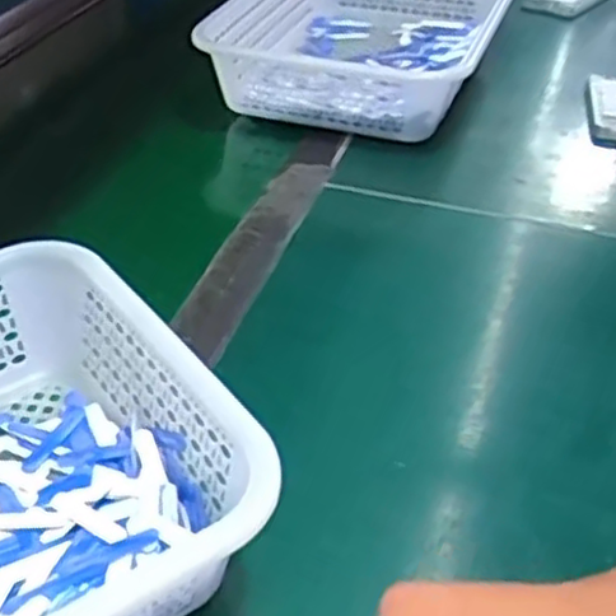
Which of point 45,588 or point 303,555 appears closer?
point 45,588

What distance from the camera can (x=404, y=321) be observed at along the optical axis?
0.61 metres

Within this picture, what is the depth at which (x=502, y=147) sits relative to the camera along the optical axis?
81.7 centimetres

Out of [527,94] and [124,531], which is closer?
[124,531]

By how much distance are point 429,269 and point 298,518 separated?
255mm

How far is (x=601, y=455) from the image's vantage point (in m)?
0.51

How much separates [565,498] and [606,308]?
0.19 meters

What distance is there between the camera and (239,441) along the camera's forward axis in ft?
1.33

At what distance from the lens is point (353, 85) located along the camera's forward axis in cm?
78.1

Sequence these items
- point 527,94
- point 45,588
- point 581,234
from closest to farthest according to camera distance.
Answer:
point 45,588 → point 581,234 → point 527,94

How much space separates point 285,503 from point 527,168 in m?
0.43

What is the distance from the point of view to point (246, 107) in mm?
843

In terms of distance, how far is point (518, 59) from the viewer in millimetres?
966

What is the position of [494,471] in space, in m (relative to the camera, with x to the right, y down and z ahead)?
(0.104, 0.091, 0.499)

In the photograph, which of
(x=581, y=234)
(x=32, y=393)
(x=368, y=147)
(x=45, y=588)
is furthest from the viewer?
(x=368, y=147)

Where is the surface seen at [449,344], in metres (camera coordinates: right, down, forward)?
(0.094, 0.024, 0.587)

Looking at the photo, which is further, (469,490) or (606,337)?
(606,337)

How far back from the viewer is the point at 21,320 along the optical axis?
0.53m

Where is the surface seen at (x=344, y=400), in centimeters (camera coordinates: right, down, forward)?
(2.2, 5.7, 54.5)

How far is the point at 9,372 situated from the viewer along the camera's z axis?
1.765 feet

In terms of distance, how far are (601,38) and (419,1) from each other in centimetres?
22.1

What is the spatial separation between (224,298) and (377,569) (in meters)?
0.24

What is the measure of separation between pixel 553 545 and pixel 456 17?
2.551 feet
